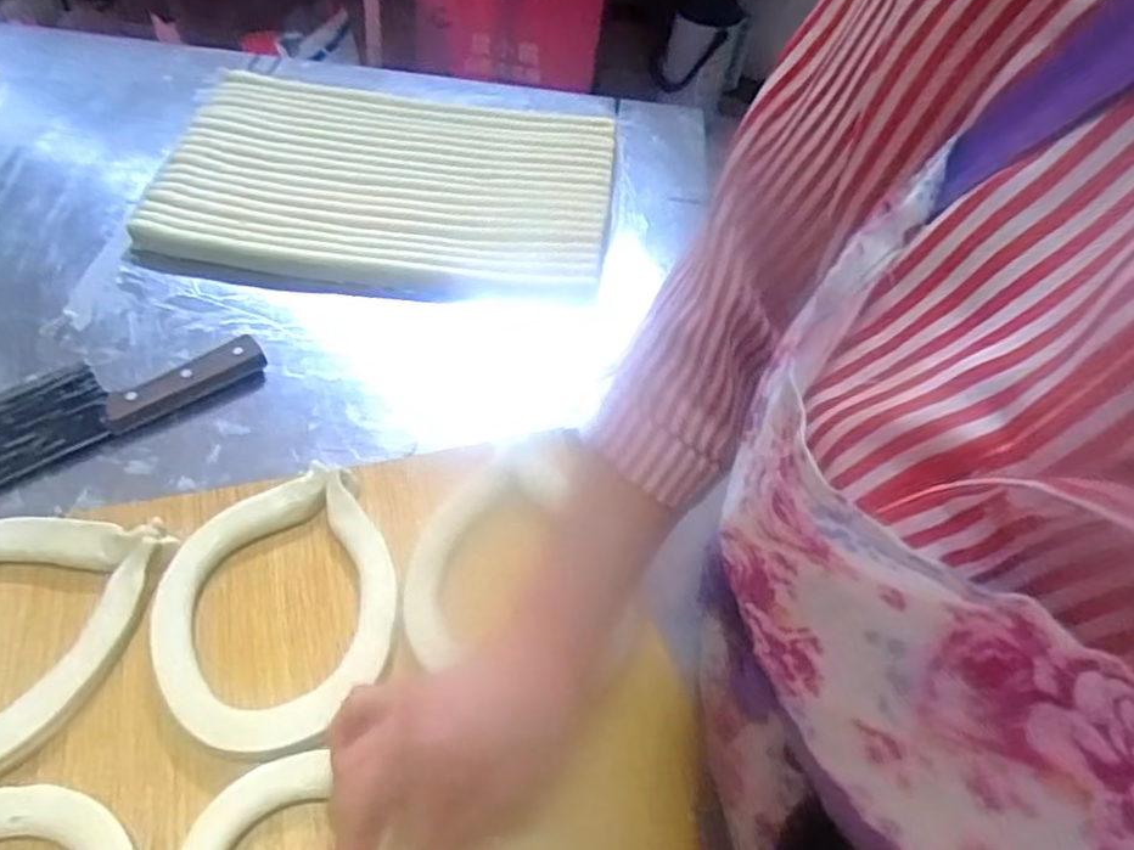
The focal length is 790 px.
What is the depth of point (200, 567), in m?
0.46
